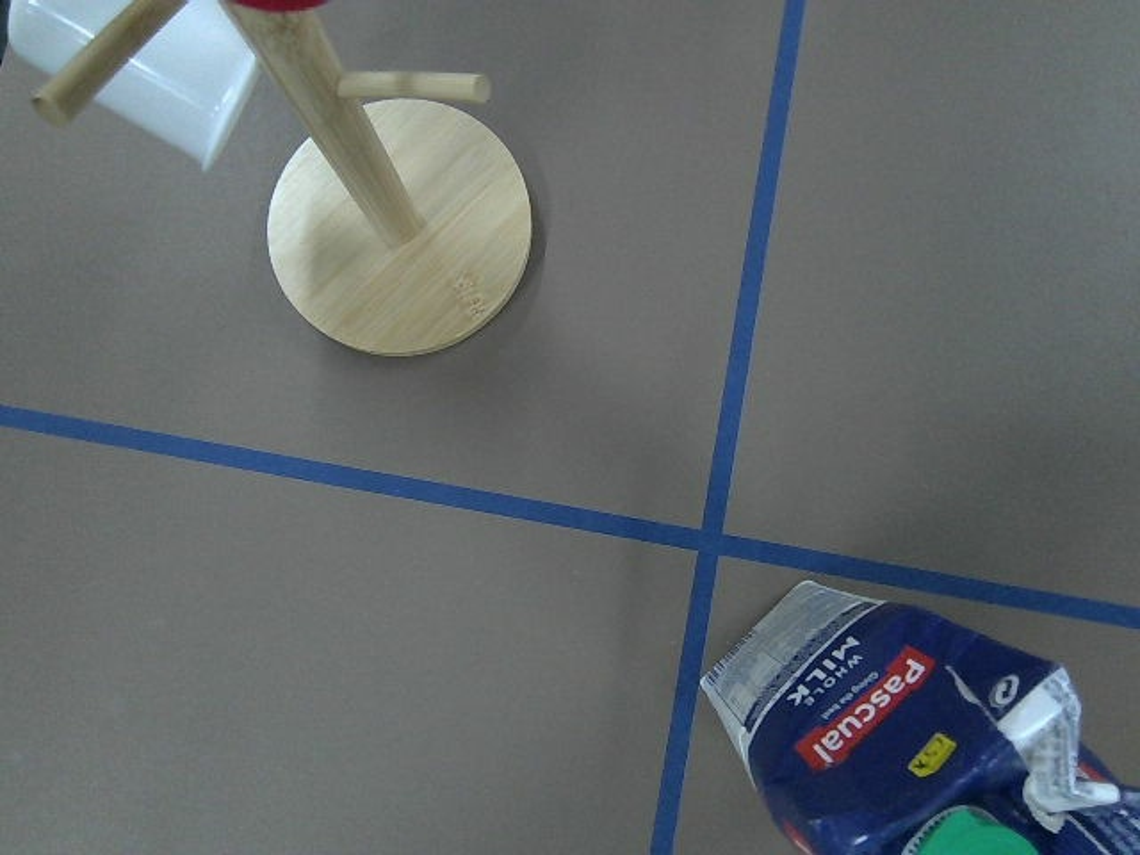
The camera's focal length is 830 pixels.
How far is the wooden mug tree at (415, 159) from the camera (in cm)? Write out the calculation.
True size ~ 11.0 cm
Opposite edges: (277, 185), (501, 143)
Apparent size = sqrt((501 - 277)**2 + (185 - 143)**2) = 228 px
Distance = focal length * true size / apparent size = 830 * 11.0 / 228 = 40.0 cm
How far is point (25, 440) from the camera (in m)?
0.40
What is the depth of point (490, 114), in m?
0.41
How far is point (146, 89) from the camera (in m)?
0.27
